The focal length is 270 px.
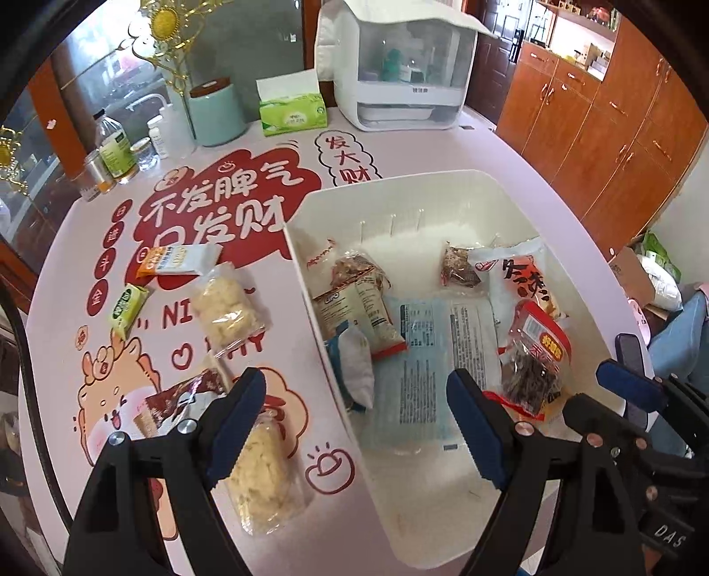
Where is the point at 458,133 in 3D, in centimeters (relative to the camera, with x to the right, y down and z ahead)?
(23.5, -37.0, 48.8)

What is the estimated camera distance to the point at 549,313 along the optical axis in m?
0.191

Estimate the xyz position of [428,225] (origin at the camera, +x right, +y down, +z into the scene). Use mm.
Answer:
(96, -95, 326)

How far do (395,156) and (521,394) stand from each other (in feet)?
1.350

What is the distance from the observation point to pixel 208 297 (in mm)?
248

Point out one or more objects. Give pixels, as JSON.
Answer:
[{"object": "white bin", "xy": [309, 275]}]

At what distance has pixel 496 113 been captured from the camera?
2.004 metres

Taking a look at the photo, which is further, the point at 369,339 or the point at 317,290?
the point at 317,290

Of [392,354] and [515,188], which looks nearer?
[392,354]

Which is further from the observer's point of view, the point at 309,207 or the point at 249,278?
the point at 249,278

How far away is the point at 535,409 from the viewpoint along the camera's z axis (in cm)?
16.9

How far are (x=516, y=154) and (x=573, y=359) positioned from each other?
0.492 metres

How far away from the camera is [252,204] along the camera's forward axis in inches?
13.97

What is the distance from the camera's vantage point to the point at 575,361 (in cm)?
20.7

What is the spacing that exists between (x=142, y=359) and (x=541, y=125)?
7.319 feet

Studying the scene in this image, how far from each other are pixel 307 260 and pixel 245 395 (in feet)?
0.683

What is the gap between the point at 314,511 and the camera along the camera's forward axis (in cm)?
18.5

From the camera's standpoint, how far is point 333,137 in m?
0.450
